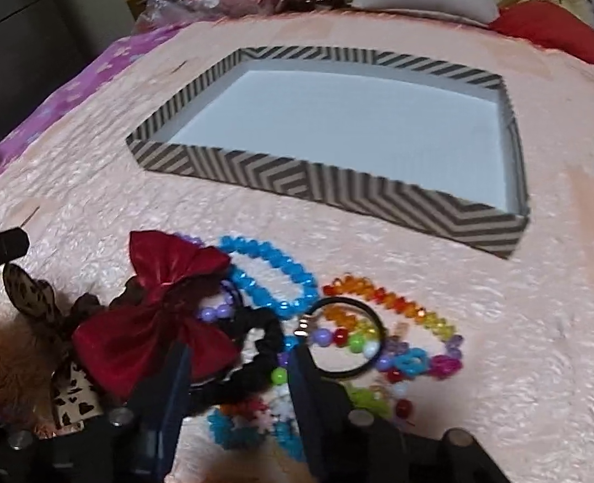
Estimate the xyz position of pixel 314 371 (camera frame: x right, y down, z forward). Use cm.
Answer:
(0.6, 4.0, 10.0)

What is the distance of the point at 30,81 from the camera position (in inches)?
37.10

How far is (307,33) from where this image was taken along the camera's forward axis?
51.7 cm

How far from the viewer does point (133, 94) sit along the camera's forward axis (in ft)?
1.51

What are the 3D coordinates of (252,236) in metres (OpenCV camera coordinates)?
(-0.030, -0.003, 0.228)

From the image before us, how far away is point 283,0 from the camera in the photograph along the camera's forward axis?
0.80 m

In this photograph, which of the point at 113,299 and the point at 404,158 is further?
the point at 404,158

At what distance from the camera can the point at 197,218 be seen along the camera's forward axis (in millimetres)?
246

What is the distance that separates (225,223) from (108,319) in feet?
0.37

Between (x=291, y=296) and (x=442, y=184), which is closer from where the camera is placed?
(x=291, y=296)

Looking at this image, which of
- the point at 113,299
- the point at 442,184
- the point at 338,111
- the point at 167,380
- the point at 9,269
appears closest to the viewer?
the point at 167,380

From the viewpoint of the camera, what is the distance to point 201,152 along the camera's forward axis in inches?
9.57

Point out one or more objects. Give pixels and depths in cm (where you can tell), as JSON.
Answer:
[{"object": "blue bead bracelet", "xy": [277, 276]}, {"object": "black fabric scrunchie", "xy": [251, 358], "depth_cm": 17.1}, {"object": "dark red velvet bow", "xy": [161, 314], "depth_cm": 16.1}, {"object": "leopard-print fabric bow", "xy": [31, 296], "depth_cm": 16.5}, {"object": "striped box", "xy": [305, 175], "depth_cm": 21.9}, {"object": "thin black ring", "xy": [346, 337]}]

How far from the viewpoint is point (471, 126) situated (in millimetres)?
281

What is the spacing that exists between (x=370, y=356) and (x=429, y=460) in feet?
0.31

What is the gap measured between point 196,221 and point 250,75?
0.26 m

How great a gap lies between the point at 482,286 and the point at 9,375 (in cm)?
33.3

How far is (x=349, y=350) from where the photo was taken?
0.17m
